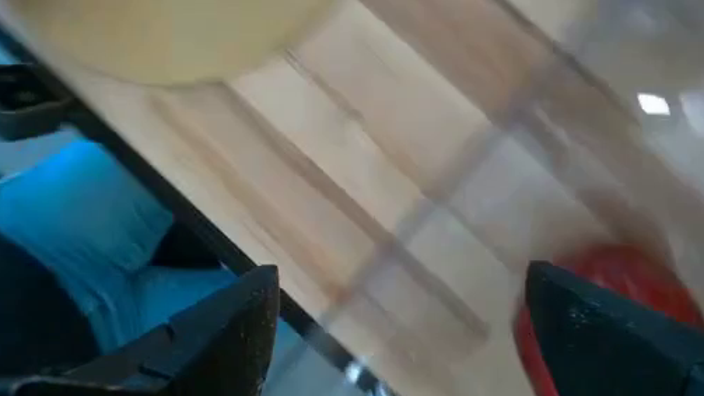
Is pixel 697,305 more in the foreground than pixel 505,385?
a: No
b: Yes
b
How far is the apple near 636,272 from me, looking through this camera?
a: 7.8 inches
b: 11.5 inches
a
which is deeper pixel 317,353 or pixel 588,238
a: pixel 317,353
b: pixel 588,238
a
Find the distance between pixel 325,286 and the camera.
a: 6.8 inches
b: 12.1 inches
b
